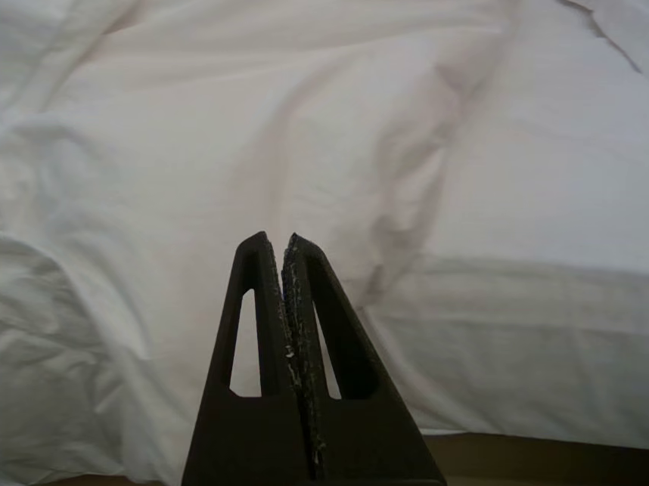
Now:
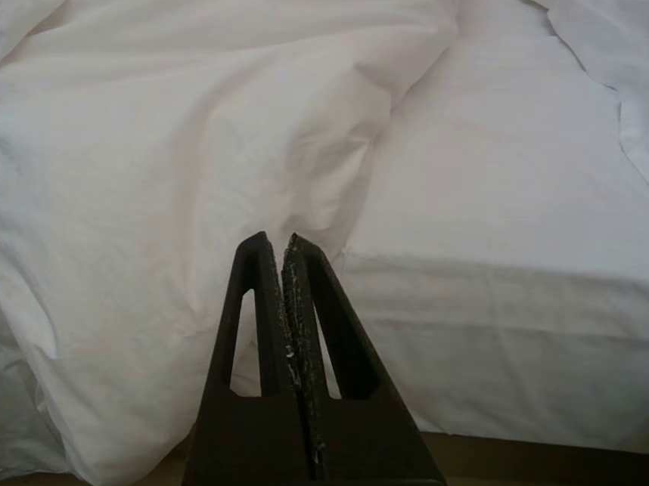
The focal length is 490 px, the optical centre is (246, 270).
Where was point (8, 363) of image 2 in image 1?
[70, 364]
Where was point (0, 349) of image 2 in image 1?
[63, 350]
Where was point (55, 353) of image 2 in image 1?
[145, 354]
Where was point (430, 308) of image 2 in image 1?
[505, 309]
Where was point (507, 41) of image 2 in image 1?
[557, 43]
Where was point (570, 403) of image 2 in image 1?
[638, 405]
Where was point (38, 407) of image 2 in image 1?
[97, 409]
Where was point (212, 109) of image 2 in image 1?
[294, 109]
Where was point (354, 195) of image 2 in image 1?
[433, 195]
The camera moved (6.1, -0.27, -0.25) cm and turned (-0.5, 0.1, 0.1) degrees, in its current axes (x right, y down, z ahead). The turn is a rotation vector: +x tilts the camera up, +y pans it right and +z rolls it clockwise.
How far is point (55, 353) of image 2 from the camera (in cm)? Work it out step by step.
Same point in image 1: (145, 354)
Lens distortion: small
Without the rotation = (145, 354) rotated by (0.5, -0.1, -0.1) degrees = (144, 350)
Shift in x = 144 − 55 = 89 px
Pixels from centre = 144 − 246 = -102 px
Depth = (focal length × move right − pixels from centre × move ahead) ÷ shift = (490 × 6.1 − (-102) × (-0.25)) ÷ 89 = (2989 − 25.5) ÷ 89 = 2963.5 ÷ 89 = 33.3 cm
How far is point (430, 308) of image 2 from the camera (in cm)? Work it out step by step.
Same point in image 1: (505, 309)
Lens distortion: small
Without the rotation = (505, 309) rotated by (0.5, -0.1, -0.1) degrees = (504, 304)
Shift in x = 504 − 430 = 74 px
Pixels from centre = 504 − 246 = 258 px
Depth = (focal length × move right − pixels from centre × move ahead) ÷ shift = (490 × 6.1 − 258 × (-0.25)) ÷ 74 = (2989 − (-64.5)) ÷ 74 = 3053.5 ÷ 74 = 41.3 cm
